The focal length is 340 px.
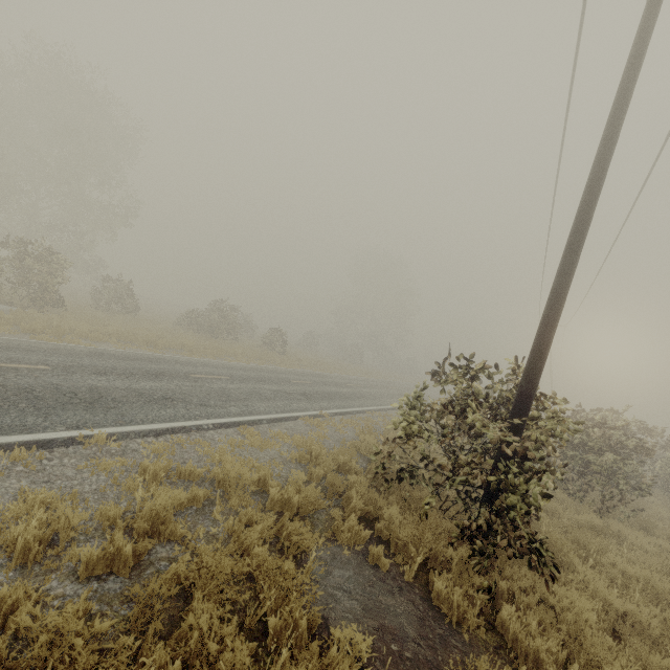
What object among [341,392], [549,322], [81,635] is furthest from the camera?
[341,392]

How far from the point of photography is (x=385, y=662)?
362 centimetres

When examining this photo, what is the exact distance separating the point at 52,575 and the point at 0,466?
230cm

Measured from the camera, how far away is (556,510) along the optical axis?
9.56 m

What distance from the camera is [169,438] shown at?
693cm

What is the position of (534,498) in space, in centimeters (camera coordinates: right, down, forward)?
(287, 236, 482)

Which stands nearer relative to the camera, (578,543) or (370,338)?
(578,543)

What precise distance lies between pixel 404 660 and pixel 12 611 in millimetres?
3793

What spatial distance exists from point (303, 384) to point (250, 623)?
1330cm

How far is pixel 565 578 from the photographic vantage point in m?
6.03

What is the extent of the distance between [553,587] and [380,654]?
11.3ft

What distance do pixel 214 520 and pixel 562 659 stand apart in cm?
475

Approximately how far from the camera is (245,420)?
9156mm

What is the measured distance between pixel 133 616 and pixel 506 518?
4998mm

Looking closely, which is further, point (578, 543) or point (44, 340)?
point (44, 340)

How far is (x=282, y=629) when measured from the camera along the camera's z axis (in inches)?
136

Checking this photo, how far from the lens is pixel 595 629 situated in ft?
15.5

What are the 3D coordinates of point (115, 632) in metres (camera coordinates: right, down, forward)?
(-1.87, 2.54, 2.86)

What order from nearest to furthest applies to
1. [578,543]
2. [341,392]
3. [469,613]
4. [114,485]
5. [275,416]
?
[469,613]
[114,485]
[578,543]
[275,416]
[341,392]

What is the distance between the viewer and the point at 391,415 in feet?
54.4

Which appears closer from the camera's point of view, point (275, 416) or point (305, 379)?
point (275, 416)

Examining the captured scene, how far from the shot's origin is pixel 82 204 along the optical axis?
28.8 metres
